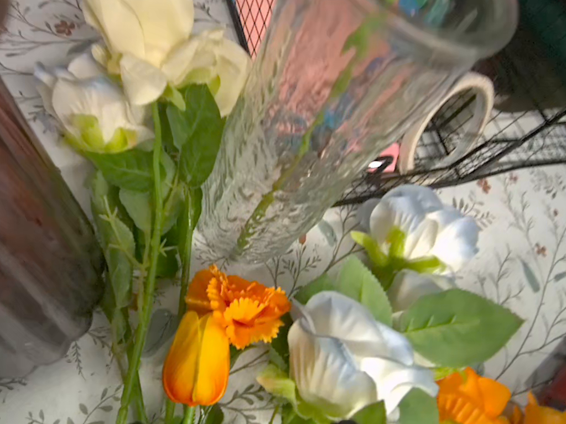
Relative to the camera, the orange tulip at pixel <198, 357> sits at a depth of 7.2 in.
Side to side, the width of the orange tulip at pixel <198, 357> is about 1.3 in.
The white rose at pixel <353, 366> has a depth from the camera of 6.2 in.
